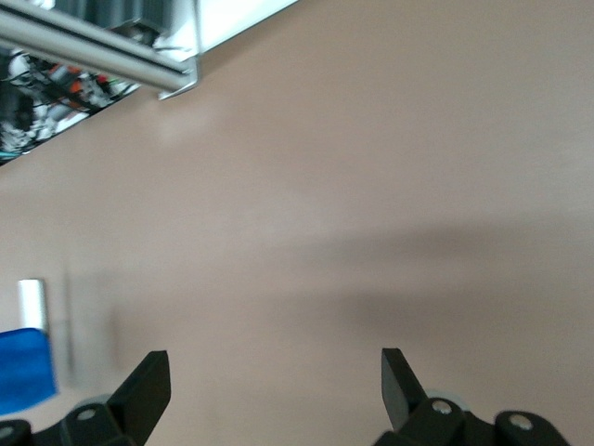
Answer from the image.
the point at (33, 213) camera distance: 30.0 inches
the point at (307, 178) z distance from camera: 16.0 inches
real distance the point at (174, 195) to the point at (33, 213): 17.8 inches
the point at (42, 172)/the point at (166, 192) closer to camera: the point at (166, 192)
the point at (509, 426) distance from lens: 3.7 inches
